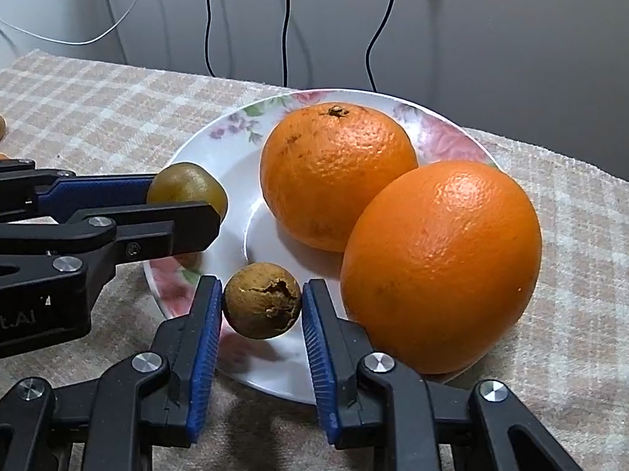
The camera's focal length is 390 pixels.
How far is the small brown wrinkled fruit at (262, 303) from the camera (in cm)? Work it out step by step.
Physical span ~ 2.4 cm
Endpoints: (262, 262), (262, 339)
Span in pixels = 339 - 262 = 77 px
Distance = focal length * physical span / span in pixels = 390 * 2.4 / 77 = 12.2 cm
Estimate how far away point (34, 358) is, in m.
0.151
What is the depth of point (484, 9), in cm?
31.6
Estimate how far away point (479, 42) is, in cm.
34.3
